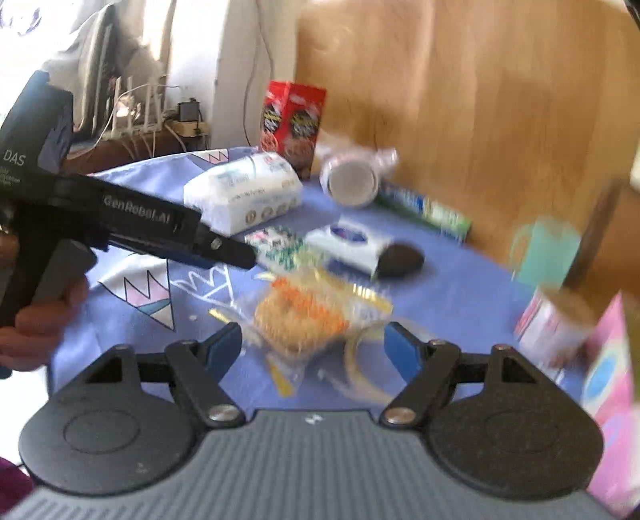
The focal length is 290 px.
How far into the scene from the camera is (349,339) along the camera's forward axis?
0.764 feet

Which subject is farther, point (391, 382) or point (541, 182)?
point (541, 182)

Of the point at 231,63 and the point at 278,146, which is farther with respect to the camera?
the point at 231,63

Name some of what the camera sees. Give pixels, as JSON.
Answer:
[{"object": "clear snack packet", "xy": [304, 316]}]

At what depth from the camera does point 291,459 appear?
0.044m

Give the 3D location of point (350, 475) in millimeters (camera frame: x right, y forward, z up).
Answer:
(7, 40, -37)

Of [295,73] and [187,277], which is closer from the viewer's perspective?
[187,277]

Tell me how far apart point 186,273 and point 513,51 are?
547 mm

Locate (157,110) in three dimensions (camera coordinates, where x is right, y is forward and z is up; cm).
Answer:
(-40.2, 63.2, 37.8)

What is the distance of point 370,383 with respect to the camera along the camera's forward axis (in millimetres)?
202

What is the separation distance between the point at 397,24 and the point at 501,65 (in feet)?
0.688

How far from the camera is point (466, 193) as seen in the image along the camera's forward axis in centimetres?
45.0

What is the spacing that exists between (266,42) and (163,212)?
71.5cm

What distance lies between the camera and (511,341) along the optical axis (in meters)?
0.254

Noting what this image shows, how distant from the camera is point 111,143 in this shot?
21.44 inches

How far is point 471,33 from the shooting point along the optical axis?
12.95 inches

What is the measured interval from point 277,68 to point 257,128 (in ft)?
0.583

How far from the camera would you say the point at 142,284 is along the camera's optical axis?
0.247 meters
